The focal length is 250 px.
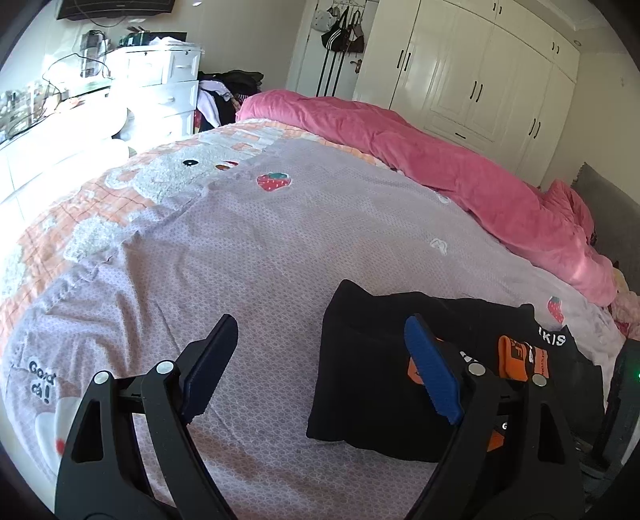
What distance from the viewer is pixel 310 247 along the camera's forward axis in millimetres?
276

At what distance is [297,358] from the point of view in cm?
17.9

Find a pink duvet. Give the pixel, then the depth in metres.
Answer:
(460, 172), 0.516 metres

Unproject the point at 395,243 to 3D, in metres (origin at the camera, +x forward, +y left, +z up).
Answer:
(0.322, -0.102, 0.015)

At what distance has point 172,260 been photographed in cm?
21.8

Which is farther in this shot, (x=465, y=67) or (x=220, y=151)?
(x=465, y=67)

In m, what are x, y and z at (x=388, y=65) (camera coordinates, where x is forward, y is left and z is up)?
(1.853, -0.686, 1.887)

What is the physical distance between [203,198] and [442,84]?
8.568 ft

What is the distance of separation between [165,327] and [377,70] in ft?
8.836

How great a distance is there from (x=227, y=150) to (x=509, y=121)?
110.14 inches

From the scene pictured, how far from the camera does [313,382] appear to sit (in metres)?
0.166

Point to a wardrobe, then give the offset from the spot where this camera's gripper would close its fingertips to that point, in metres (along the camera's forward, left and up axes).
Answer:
(480, 80), offset (1.476, -1.618, 1.798)

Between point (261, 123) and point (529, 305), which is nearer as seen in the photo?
point (529, 305)

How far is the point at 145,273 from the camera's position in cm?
19.4

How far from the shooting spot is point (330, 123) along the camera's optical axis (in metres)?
0.648

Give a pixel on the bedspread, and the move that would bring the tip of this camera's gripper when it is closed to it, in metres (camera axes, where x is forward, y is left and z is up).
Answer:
[280, 240], offset (0.143, 0.044, 0.051)

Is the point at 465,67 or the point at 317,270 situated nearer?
the point at 317,270

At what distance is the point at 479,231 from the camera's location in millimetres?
435

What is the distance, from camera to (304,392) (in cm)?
15.8

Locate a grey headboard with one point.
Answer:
(612, 224)

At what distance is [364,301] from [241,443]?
0.158 meters
